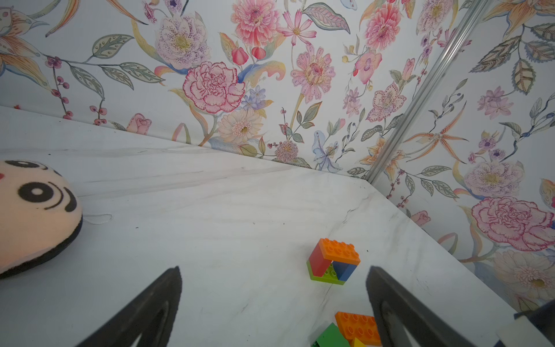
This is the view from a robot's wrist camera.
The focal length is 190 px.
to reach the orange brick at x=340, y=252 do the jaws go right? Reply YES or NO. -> YES
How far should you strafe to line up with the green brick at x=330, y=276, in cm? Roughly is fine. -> right 9 cm
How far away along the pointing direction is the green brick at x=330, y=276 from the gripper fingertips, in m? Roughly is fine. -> 0.15 m
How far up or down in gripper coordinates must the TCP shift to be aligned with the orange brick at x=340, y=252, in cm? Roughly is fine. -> down 16 cm
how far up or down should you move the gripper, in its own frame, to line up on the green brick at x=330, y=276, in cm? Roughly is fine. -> down 21 cm
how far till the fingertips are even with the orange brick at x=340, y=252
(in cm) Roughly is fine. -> 16 cm
